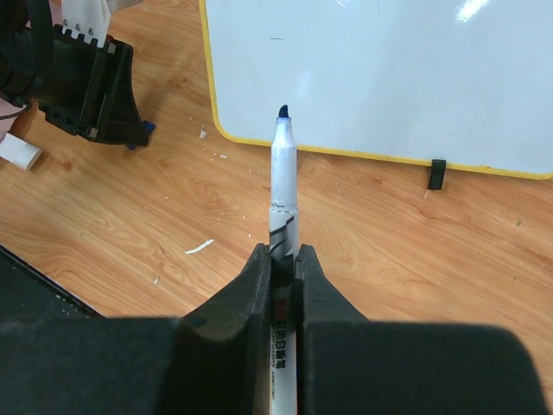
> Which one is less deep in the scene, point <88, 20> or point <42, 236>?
Point <88, 20>.
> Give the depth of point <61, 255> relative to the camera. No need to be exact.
Approx. 17 in.
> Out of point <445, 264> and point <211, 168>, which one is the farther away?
Point <211, 168>.
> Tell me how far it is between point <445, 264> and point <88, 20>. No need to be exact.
Approx. 16 in.
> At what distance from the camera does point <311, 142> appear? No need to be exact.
Approx. 15 in.
